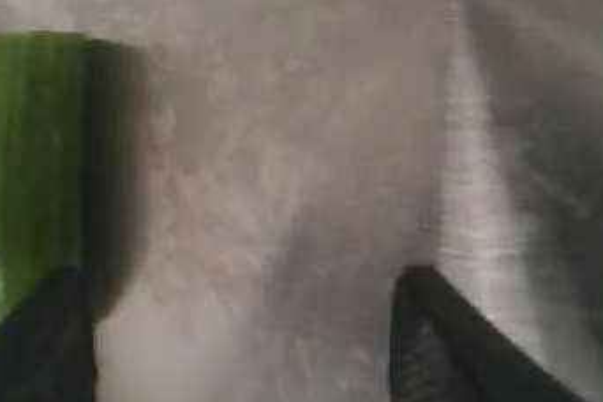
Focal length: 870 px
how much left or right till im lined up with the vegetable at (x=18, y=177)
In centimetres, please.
It's 4.1 centimetres left.
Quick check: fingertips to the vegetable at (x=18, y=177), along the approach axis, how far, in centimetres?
About 4.6 centimetres, forward only.
